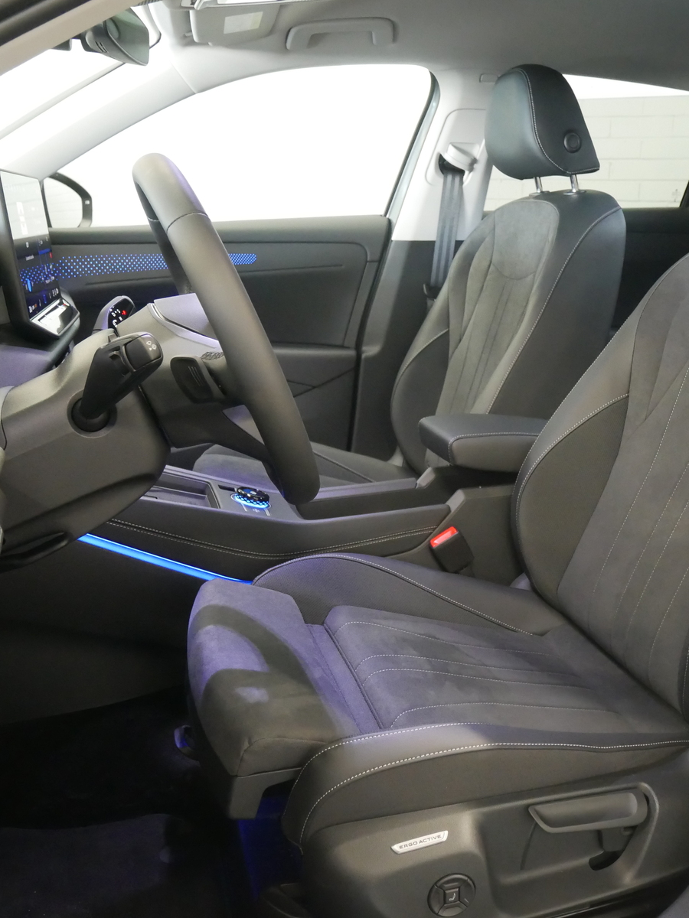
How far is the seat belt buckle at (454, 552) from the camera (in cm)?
130.5
